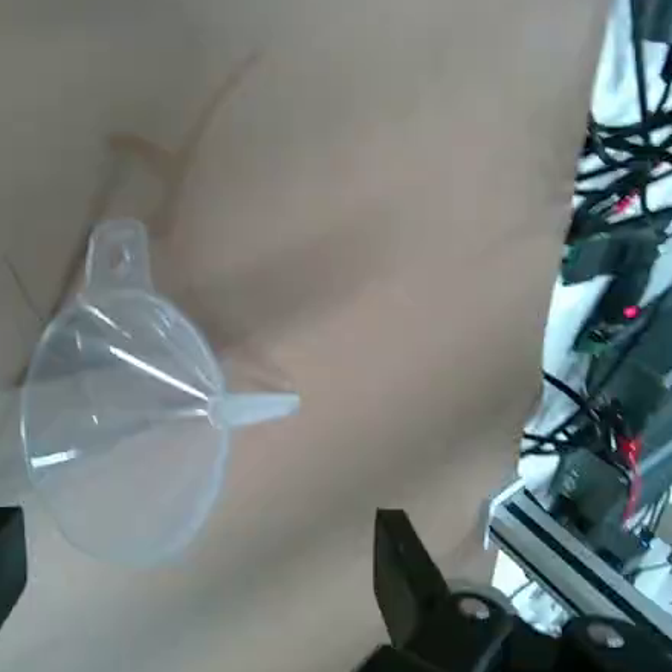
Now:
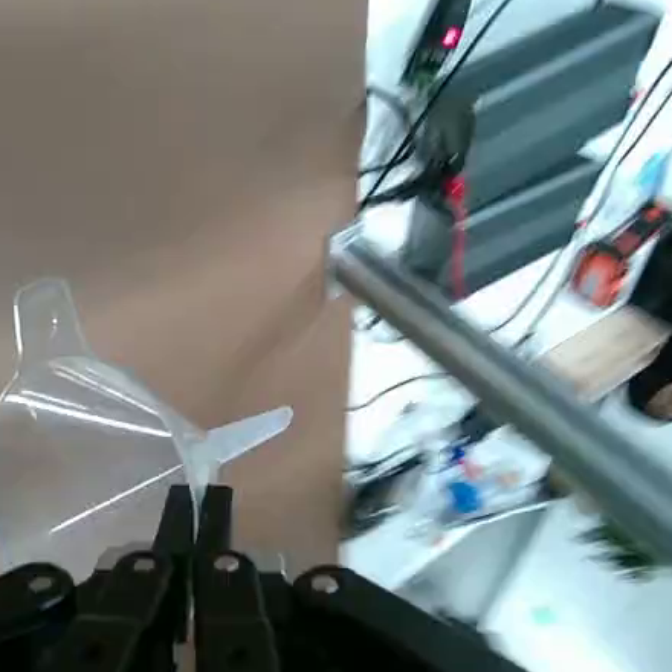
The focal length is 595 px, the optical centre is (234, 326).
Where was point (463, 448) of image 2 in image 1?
hidden
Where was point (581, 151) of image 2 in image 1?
out of view
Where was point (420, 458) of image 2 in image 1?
hidden
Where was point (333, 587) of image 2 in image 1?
on the gripper
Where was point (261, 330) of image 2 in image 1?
hidden
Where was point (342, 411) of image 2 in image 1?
hidden
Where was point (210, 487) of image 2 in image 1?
on the gripper
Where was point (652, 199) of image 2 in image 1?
out of view
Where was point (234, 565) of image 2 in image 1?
on the gripper
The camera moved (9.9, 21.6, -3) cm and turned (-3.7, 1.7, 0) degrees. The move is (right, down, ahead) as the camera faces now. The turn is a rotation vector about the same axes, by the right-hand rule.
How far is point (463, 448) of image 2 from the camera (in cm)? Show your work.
Match in image 1: hidden, so can't triangulate
Depth by eye ≈ 98.4 cm
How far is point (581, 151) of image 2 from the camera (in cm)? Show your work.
Match in image 1: out of view, so can't triangulate
Depth by eye ≈ 63.5 cm
